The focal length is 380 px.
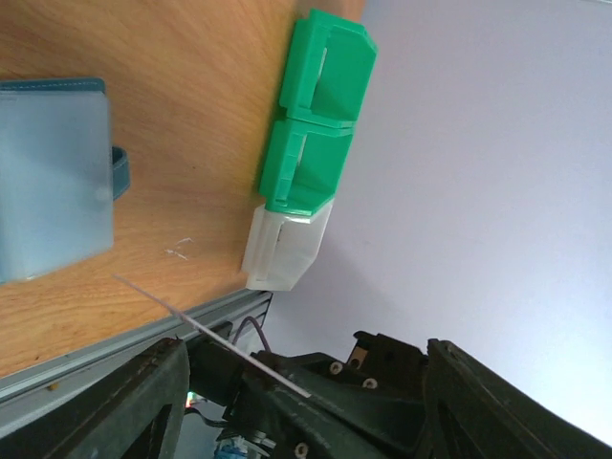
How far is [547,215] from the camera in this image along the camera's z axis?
2.193 ft

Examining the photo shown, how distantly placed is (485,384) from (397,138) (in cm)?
70.6

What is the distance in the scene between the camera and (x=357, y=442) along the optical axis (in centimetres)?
14.2

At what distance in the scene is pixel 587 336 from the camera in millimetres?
653

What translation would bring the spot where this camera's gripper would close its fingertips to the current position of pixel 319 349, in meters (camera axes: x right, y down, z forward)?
(0.034, 0.216, 0.665)

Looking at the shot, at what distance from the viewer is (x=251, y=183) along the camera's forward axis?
48.5 cm

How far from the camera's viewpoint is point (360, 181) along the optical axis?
74.3cm

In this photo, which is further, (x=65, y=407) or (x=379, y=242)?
(x=379, y=242)

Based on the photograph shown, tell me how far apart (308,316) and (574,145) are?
1.921 ft

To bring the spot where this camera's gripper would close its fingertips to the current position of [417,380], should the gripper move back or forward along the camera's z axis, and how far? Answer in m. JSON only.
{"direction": "forward", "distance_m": 0.088}

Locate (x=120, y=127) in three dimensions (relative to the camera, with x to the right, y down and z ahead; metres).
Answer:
(-0.119, -0.065, 0.242)

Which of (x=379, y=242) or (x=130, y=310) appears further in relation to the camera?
(x=379, y=242)

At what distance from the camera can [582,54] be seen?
660 mm

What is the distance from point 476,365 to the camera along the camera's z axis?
3.03 inches

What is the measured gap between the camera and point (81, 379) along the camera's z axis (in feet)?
0.98

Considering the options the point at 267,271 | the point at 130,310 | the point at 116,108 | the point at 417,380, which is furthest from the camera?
the point at 267,271

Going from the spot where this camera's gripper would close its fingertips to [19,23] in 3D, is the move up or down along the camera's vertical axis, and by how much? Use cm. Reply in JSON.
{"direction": "up", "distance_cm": 12.5}

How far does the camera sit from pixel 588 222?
0.65 meters

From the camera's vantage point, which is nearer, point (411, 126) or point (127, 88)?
point (127, 88)

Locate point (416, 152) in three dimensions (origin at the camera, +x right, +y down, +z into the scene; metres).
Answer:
(0.219, -0.143, 0.721)

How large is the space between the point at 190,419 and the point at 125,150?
18.55 inches

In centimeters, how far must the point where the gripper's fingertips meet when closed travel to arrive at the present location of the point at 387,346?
13.0

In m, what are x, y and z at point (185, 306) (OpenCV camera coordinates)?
(-0.133, 0.091, 0.425)

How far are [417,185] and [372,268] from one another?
18.3cm

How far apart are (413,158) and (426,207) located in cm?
9.9

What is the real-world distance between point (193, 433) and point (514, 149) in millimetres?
744

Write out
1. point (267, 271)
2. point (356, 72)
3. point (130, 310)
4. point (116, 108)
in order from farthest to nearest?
point (356, 72)
point (267, 271)
point (130, 310)
point (116, 108)
